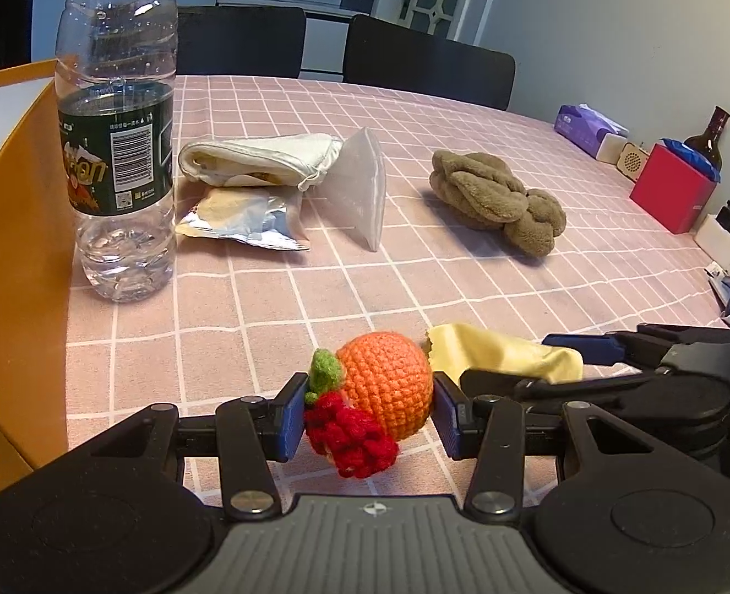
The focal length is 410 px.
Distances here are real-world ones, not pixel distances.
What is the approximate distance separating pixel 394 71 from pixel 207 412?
80.2cm

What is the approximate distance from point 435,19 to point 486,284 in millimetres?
1700

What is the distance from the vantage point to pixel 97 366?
186mm

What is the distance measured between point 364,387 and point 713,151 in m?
0.814

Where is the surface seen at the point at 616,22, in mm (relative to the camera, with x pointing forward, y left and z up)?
(693, -608, 662)

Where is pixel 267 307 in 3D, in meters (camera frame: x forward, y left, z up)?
(0.246, 0.059, -0.007)

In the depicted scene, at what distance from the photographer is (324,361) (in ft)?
0.449

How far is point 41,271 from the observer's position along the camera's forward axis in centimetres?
15.9

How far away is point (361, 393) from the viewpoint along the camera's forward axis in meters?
0.134

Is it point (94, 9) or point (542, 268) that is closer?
point (94, 9)

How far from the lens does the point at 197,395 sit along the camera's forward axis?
191 mm

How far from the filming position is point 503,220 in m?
0.311

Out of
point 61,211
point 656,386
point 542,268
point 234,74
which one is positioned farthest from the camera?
point 234,74

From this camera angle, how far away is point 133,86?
0.146m

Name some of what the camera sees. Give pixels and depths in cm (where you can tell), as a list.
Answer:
- red box [673, 189]: 54.4 cm
- pink checked tablecloth [273, 313]: 24.3 cm
- crumpled foil snack packet [243, 220]: 27.0 cm
- orange box [4, 269]
- purple tissue pack [587, 129]: 75.3 cm
- clear plastic bag [359, 192]

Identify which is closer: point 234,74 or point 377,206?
point 377,206

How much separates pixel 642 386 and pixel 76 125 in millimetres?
269

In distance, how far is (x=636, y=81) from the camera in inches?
27.59
